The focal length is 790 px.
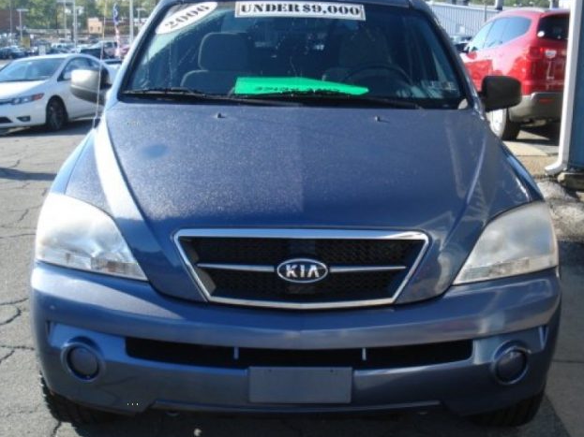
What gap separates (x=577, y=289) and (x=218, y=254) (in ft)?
10.2

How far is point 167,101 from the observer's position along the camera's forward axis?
369cm

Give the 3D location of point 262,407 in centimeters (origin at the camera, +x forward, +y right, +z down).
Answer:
(256, -10, 61)

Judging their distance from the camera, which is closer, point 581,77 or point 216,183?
point 216,183

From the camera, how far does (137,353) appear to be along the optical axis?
2.61m

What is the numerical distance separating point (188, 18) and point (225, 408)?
7.86 ft

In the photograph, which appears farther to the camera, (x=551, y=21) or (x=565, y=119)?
(x=551, y=21)

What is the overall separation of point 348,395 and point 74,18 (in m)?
76.5

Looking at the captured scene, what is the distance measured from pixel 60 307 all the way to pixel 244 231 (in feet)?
2.18

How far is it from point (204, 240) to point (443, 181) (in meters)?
0.92

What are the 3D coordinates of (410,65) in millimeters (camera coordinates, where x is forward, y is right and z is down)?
(4122, 619, -801)

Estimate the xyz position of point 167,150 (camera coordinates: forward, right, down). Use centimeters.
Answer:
(313, -49, -27)

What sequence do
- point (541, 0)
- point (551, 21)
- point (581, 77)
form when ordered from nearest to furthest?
point (581, 77) < point (551, 21) < point (541, 0)

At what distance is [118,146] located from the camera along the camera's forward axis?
3206 mm

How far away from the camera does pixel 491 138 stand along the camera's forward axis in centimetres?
344

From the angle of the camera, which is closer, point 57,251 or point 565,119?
point 57,251

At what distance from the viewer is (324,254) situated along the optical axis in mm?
2645

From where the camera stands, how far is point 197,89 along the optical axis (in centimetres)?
383

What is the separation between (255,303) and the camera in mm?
2609

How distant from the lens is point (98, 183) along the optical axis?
9.69 ft

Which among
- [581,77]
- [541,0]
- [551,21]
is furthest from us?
[541,0]

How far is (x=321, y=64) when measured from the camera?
4.03 metres

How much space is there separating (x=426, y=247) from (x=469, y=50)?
10529 millimetres
